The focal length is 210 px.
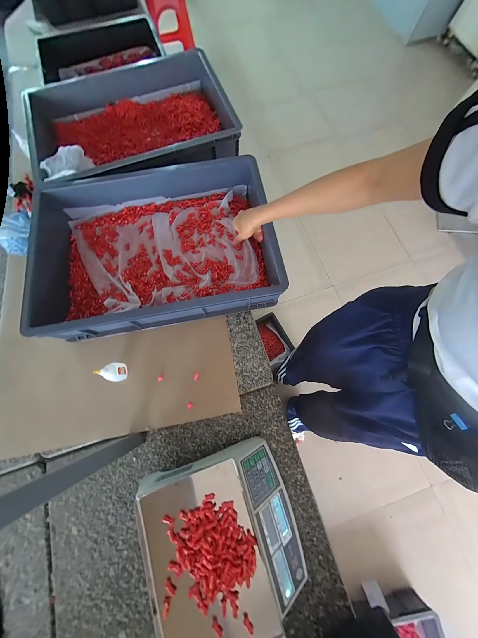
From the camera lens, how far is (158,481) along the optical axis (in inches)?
17.07

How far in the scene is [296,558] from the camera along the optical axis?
0.436m

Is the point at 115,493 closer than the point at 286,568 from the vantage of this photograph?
No

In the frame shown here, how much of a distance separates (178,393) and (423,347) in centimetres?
50.7

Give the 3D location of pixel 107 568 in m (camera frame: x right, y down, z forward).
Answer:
(-0.295, 0.561, 0.472)

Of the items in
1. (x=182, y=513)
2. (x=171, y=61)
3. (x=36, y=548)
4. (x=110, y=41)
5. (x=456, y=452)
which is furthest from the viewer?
(x=110, y=41)

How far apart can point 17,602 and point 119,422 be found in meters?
0.399

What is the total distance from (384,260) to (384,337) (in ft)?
4.974

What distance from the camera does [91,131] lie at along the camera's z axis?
78.4 centimetres

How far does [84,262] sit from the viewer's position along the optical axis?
621 mm

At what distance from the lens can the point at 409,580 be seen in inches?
42.90

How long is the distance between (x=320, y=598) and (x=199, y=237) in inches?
36.12

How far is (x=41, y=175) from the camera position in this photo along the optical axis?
1.980ft

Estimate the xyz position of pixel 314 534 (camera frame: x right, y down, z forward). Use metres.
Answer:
(0.176, 0.501, 0.487)

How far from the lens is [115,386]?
0.556 m

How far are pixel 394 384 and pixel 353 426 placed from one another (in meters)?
0.253

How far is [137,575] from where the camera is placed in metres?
0.466

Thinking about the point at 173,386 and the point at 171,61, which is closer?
the point at 173,386

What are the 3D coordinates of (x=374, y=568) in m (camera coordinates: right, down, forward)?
(0.717, 1.321, 1.110)

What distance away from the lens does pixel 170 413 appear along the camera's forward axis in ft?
1.698

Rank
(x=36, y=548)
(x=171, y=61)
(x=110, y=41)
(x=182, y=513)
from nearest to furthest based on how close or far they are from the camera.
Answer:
(x=182, y=513) < (x=36, y=548) < (x=171, y=61) < (x=110, y=41)

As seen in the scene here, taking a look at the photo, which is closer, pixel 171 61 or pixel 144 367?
pixel 144 367

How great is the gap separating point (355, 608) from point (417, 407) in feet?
1.652
